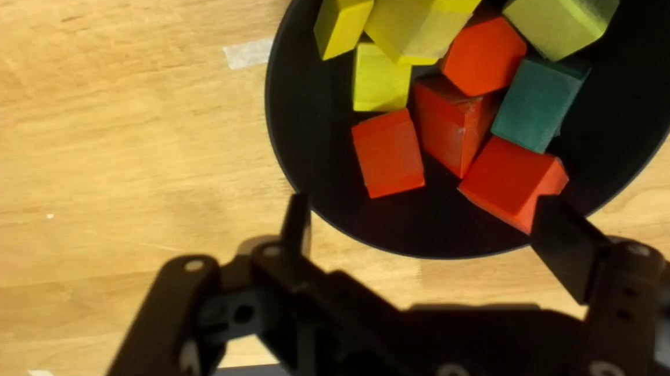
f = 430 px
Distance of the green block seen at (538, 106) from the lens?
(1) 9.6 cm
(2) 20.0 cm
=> (2)
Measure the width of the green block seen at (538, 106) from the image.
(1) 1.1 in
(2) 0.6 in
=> (1)
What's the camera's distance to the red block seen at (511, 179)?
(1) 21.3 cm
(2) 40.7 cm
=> (1)
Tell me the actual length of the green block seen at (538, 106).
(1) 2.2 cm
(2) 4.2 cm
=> (2)
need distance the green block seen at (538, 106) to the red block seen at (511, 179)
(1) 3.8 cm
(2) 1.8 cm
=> (1)
